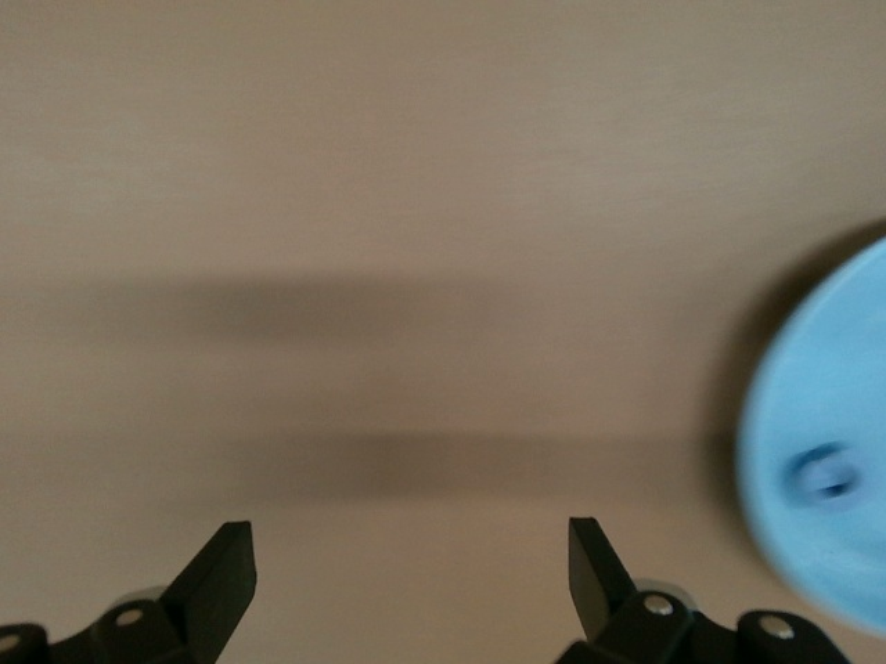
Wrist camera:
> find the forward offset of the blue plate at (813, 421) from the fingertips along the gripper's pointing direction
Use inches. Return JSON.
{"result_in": 3.2}
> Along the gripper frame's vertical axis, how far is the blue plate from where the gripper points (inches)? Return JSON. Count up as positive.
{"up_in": 0.4}
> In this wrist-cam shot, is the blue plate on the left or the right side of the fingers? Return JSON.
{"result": "right"}
